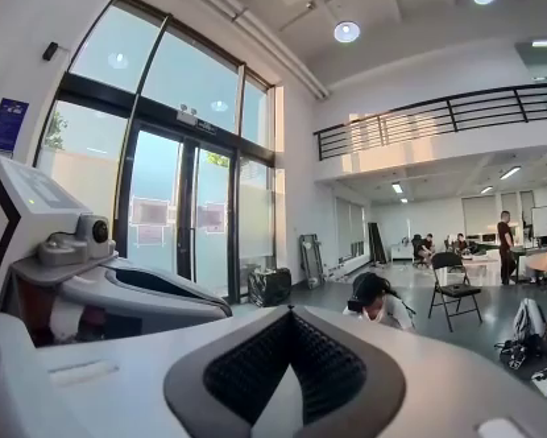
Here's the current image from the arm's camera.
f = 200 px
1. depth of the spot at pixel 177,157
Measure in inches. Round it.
98 in
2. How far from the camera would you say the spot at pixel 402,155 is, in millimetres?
3295 mm
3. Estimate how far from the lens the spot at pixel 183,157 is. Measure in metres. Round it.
2.54 m
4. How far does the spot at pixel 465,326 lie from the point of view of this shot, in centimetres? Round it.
142 cm
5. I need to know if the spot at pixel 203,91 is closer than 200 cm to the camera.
no
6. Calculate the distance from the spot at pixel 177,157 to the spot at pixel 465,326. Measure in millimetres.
3947 mm
